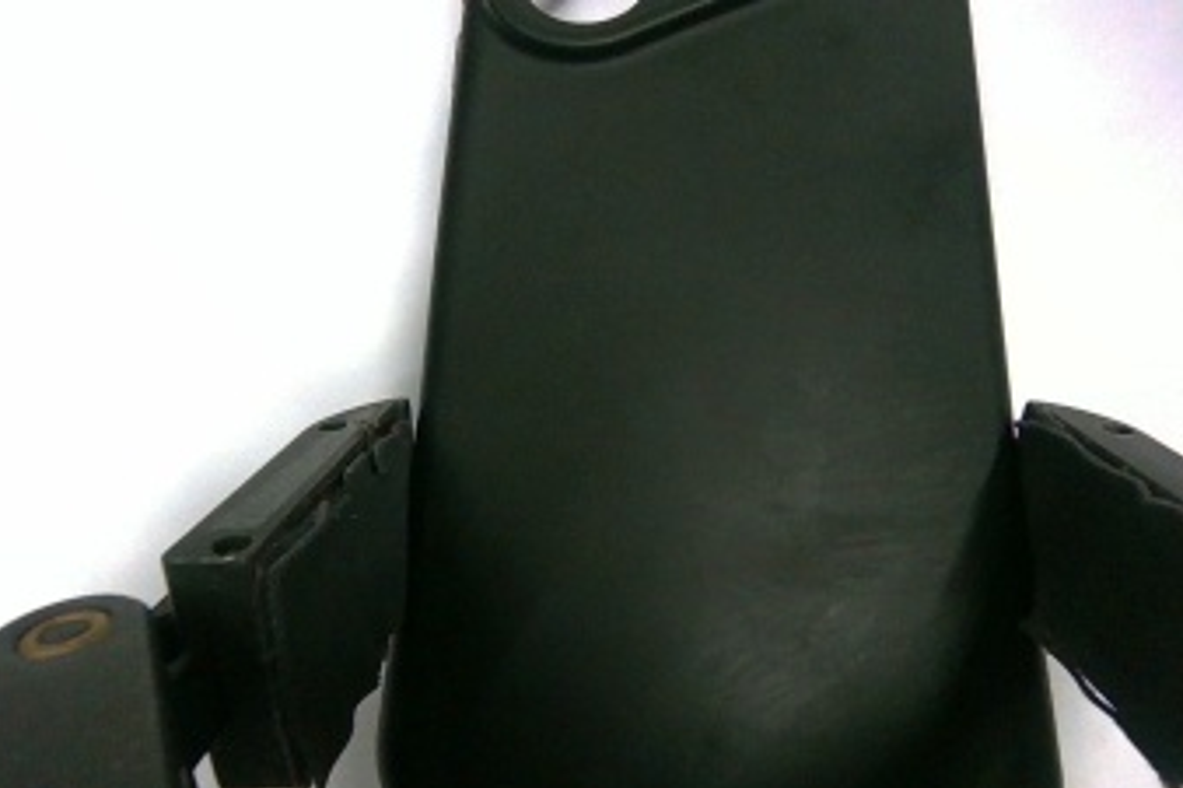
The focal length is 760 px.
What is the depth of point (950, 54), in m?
0.10
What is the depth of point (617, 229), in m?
0.09
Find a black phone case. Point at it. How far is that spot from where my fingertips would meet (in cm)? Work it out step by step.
Where the fingertips would meet: pixel (705, 471), depth ≈ 11.4 cm
Black phone case: pixel (715, 656), depth ≈ 7.9 cm
Forward = object depth − fingertip depth = 7.9 − 11.4 = -3.5 cm
Right of the fingertips ≈ -0.2 cm
Down from the fingertips ≈ 1.7 cm
Total distance = √(forward² + right² + down²) = √((-3.5)² + (-0.2)² + 1.7²) = 3.9 cm
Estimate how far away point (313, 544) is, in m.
0.07
